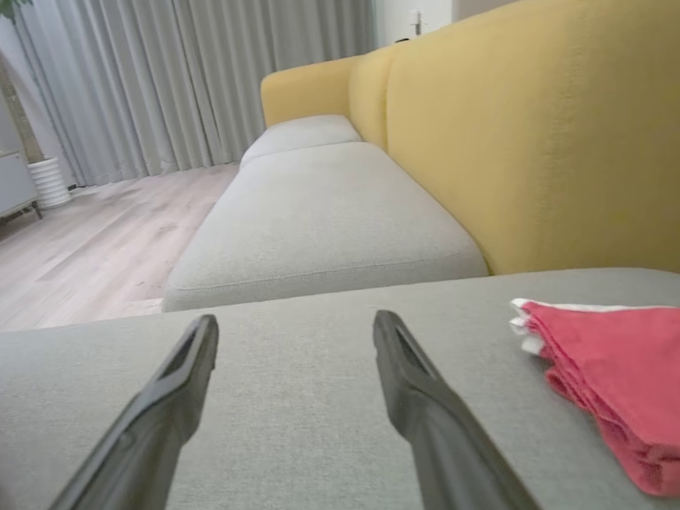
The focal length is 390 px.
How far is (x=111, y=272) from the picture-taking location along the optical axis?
1.558 meters

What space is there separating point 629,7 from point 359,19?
3354mm

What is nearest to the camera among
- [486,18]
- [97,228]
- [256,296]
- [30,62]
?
[256,296]

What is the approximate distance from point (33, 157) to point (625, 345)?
3.709 metres

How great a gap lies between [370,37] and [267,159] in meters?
2.547

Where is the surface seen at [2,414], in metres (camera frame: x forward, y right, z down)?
(0.304, -0.313, 0.146)

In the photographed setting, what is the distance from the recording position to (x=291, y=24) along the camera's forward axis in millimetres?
3329

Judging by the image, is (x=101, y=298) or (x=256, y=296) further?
(x=101, y=298)

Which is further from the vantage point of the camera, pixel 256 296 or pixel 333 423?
pixel 256 296

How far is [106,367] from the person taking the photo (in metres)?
0.359

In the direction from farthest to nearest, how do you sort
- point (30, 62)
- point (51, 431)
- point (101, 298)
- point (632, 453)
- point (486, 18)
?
1. point (30, 62)
2. point (101, 298)
3. point (486, 18)
4. point (51, 431)
5. point (632, 453)

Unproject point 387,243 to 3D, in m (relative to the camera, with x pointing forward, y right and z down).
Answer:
(0.659, 0.078, -0.017)

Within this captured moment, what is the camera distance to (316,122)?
2356mm

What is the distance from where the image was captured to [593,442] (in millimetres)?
252

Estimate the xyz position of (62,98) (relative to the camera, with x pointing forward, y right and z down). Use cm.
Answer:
(328.2, -247.6, -141.7)

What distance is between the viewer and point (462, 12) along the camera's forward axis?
1.585 metres

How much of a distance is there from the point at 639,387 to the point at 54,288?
186.0 cm

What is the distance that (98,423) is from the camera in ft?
0.931

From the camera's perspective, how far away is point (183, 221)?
2.110 metres

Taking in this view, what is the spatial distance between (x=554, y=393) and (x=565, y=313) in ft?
0.197

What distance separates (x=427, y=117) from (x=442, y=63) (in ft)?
0.433

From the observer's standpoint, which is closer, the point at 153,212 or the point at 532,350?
the point at 532,350

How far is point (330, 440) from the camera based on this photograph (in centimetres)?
26.0
